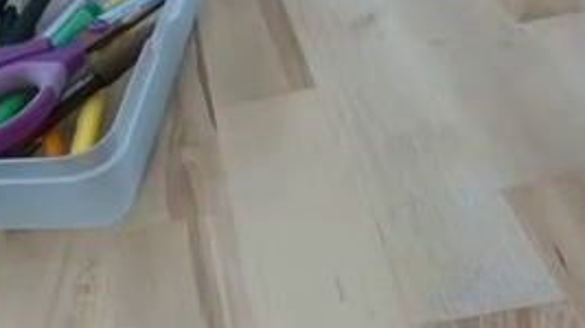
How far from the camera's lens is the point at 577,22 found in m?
0.31

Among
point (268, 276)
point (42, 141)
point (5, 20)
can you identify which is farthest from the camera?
point (5, 20)

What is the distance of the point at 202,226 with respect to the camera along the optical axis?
0.825 ft

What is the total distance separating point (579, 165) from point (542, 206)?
22 mm

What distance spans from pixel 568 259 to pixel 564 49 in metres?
0.10

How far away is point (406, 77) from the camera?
0.969ft

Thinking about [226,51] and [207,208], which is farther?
[226,51]

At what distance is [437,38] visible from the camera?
309 millimetres

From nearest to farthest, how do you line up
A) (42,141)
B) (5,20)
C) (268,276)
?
(268,276), (42,141), (5,20)

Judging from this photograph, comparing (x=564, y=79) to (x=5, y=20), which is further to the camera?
(x=5, y=20)

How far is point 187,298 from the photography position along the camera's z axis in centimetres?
22.9

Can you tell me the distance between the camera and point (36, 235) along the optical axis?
25.8 cm

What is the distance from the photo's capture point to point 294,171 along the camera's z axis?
0.873 ft

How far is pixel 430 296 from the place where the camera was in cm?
22.4

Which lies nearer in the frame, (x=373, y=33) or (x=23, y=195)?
(x=23, y=195)

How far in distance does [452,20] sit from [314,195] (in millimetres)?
107

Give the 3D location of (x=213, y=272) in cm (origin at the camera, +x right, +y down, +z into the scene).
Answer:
(-2.7, 3.6, 23.6)

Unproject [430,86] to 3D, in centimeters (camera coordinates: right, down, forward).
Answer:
(5.0, -2.9, 29.0)

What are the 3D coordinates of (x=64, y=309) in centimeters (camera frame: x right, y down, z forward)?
(-7.8, 5.0, 23.2)

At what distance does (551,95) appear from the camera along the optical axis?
281mm

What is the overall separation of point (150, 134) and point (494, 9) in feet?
0.49

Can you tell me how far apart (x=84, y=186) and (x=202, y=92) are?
0.08m
